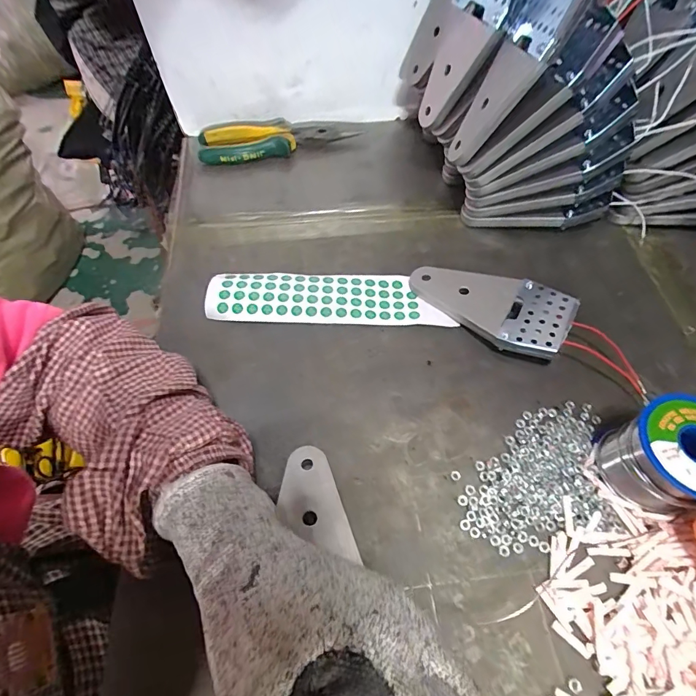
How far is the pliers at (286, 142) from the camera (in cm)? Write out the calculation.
Edge pixels: (199, 146), (361, 133)
True span across the view ≈ 19.3 cm
Span in the image = sqrt((361 - 199)^2 + (146 - 133)^2) = 163 px
Focal length ≈ 400 px
Distance = focal length * true span / span in the image = 400 * 19.3 / 163 = 47.4 cm
